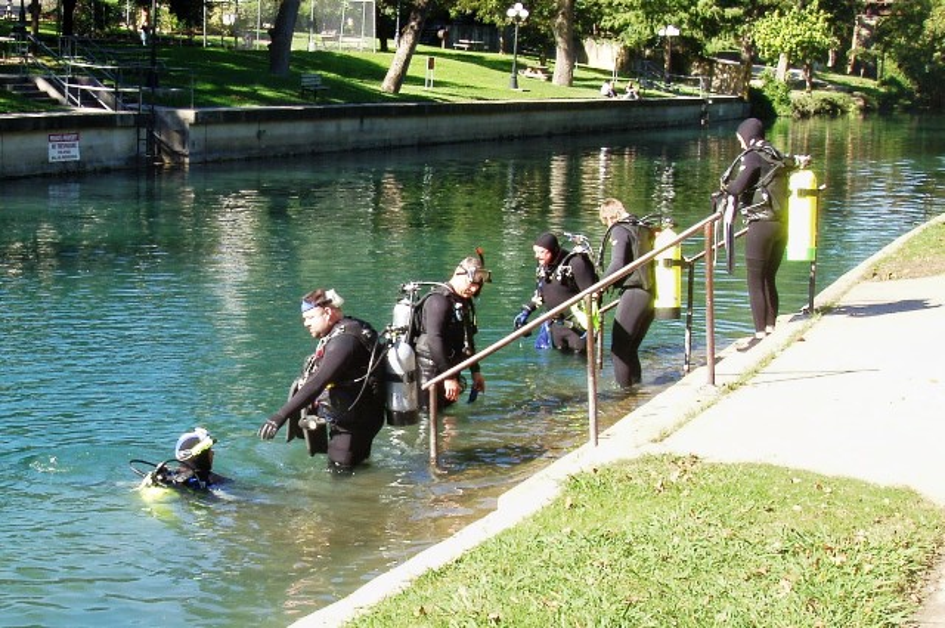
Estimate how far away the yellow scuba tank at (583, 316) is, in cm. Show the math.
Edge pixels: (570, 314), (601, 314)
True size ≈ 28.6 cm
Size in the image = 601 - 570 = 31 px
Focal length ≈ 1560 px
Depth = focal length * true size / size in the image = 1560 * 28.6 / 31 = 1439.2 cm
